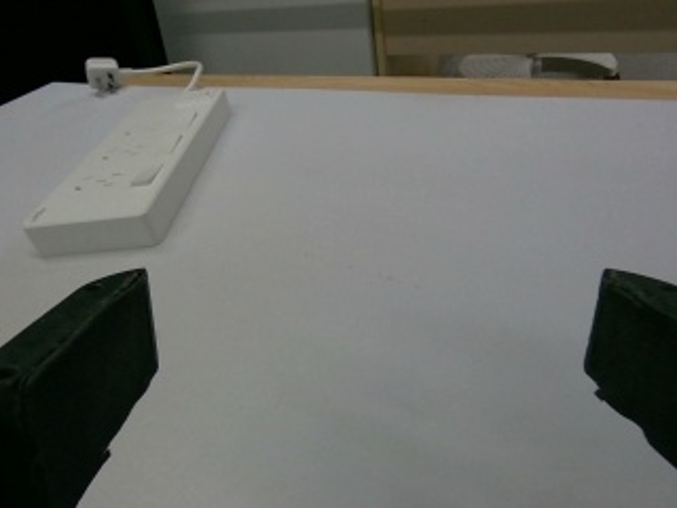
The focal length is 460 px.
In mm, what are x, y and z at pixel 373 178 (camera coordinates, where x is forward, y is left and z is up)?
(310, -23, 50)

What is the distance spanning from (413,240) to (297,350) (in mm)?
92

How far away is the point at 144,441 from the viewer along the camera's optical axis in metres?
0.18

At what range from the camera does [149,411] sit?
187 millimetres

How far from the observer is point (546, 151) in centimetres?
30.4

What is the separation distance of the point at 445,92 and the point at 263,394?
375 millimetres

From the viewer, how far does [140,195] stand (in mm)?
287

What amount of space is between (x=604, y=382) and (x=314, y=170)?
265mm

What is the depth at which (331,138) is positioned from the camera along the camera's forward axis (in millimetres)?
369

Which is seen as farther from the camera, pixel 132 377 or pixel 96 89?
pixel 96 89

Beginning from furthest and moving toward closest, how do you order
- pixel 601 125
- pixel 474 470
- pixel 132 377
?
pixel 601 125
pixel 474 470
pixel 132 377

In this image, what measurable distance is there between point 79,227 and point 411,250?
0.658ft

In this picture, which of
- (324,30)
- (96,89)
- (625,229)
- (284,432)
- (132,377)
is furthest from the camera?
(324,30)

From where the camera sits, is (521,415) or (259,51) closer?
(521,415)

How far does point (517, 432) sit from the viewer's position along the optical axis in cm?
15.8

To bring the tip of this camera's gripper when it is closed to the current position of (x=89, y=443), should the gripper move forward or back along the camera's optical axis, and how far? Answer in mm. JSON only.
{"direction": "back", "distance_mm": 44}

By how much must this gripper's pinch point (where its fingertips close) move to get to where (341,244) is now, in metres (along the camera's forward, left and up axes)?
(0.145, 0.004, 0.012)

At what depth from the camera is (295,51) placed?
159.4 centimetres

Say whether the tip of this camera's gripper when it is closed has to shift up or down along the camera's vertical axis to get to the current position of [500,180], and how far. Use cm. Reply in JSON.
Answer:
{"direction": "up", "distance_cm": 5.1}

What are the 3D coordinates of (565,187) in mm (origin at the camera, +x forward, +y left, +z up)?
(270, -132, 39)

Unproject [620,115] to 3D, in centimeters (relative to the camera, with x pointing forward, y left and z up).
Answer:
(32.8, -20.0, 9.8)

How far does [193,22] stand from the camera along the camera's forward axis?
1694 millimetres

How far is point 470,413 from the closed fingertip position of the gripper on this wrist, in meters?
0.09

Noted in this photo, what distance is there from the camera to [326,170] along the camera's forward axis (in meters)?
0.33

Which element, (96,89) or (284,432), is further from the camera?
(96,89)

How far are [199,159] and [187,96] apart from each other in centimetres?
10.5

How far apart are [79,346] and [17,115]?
0.64 m
